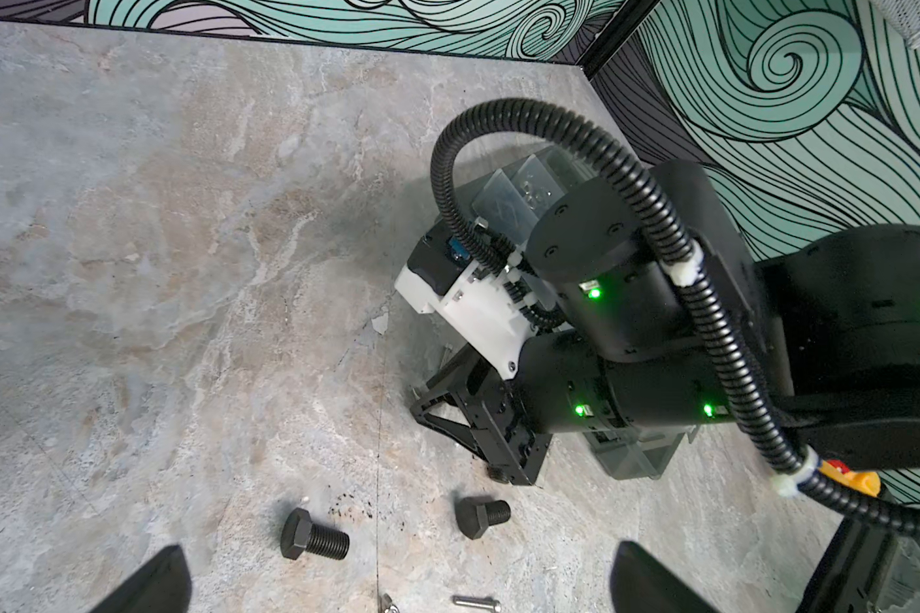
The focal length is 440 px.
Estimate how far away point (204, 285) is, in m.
0.326
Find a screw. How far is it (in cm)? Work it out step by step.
Location: (491, 605)
Endpoints: (451, 596), (500, 608)
Size in the image = √((500 - 451)² + (608 - 596)²) = 50 px
Physical size ≈ 3.7 cm
Distance = focal length · physical size / size in the image = 440 · 3.7 / 50 = 32.6 cm
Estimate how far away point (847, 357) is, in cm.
15.7
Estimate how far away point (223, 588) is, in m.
0.257
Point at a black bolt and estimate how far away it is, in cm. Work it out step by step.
Location: (303, 537)
Endpoints: (281, 533), (346, 534)
Size in the image = √((346 - 281)² + (534 - 533)²) = 65 px
Physical size ≈ 4.1 cm
Distance = focal length · physical size / size in the image = 440 · 4.1 / 65 = 27.8 cm
